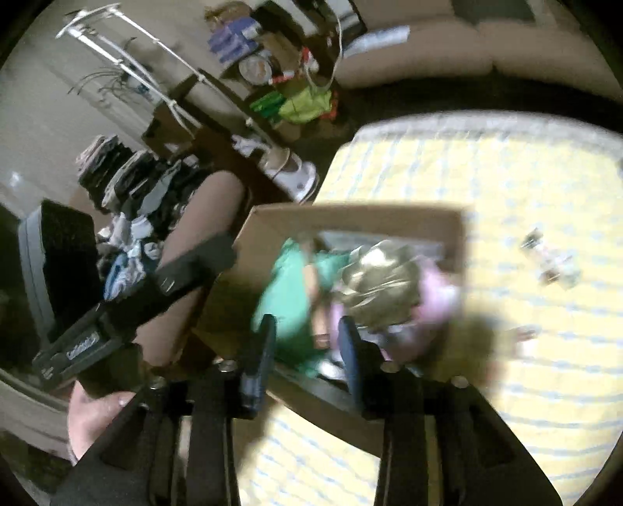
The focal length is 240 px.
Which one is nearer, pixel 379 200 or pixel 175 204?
pixel 379 200

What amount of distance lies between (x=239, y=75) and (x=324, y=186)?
1.47 meters

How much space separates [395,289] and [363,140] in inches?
12.88

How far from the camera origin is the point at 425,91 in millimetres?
622

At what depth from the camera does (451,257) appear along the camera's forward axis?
172 millimetres

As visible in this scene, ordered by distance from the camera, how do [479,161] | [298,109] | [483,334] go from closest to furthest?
[483,334] → [479,161] → [298,109]

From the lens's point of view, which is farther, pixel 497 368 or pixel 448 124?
pixel 448 124

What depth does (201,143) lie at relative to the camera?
0.67 meters

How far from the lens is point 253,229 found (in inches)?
11.13

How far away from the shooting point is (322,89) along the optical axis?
89.4 cm

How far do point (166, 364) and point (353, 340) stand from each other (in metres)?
0.79

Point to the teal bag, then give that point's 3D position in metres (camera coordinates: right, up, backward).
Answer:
(288, 296), at (-0.018, -0.039, -0.244)

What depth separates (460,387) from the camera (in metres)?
0.06

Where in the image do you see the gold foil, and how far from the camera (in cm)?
[377, 288], 19.9 cm

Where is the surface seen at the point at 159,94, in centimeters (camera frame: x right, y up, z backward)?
(-55.7, 62.7, -62.6)

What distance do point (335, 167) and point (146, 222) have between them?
68.1cm

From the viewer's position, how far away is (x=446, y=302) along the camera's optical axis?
0.16 metres

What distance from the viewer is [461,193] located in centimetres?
23.9

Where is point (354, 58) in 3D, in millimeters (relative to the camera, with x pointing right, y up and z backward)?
(185, 761, -665)
